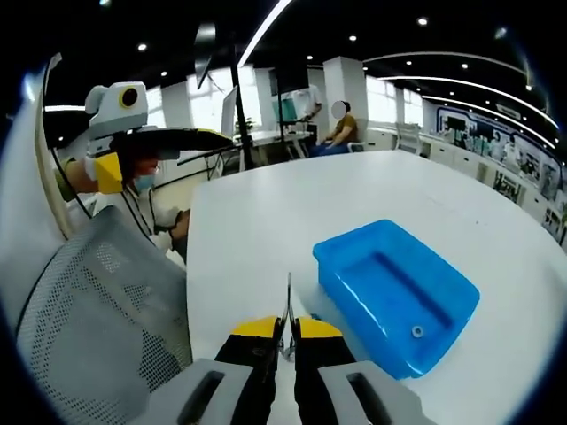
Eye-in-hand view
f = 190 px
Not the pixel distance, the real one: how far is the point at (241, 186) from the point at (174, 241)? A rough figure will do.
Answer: 441 mm
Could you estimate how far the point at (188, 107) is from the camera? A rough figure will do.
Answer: 2980 mm
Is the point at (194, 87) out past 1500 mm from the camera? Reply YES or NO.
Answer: YES
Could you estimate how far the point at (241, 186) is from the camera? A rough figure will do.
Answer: 540 mm
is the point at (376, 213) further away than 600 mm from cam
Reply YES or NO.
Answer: NO
